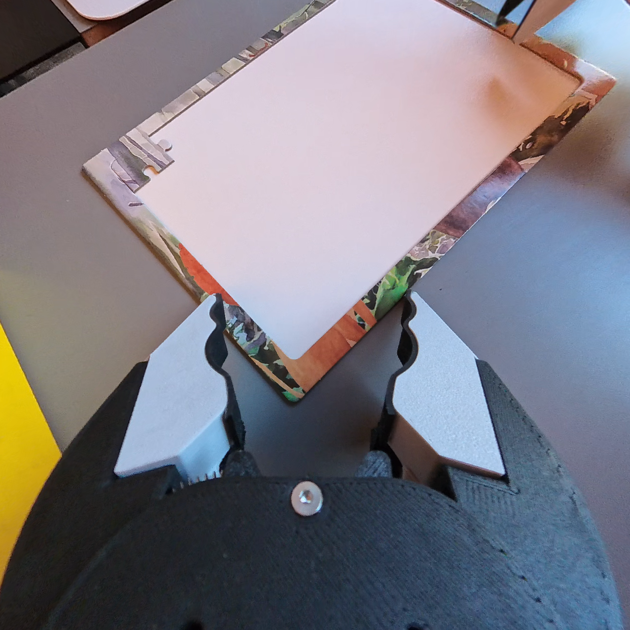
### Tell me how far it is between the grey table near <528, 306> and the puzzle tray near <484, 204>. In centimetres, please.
Around 7 centimetres.

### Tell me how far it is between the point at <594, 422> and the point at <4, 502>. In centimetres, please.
Around 26 centimetres.

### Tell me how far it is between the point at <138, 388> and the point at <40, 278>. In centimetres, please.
Around 15 centimetres.

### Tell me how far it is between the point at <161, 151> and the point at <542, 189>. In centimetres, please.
Around 25 centimetres.

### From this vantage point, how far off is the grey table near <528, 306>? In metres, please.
Its depth is about 0.15 metres.

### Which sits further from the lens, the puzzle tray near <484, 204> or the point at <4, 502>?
It's the puzzle tray near <484, 204>.

